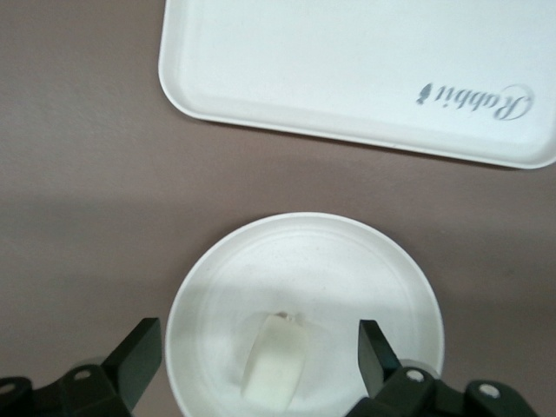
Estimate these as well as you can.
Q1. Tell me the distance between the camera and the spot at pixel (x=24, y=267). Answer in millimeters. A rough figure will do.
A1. ~255 millimetres

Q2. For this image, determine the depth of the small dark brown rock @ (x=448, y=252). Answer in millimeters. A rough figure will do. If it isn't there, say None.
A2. None

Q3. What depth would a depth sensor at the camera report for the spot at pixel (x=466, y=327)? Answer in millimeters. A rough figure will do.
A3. ~269 millimetres

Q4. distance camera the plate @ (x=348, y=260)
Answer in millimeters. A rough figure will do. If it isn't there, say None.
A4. ~258 millimetres

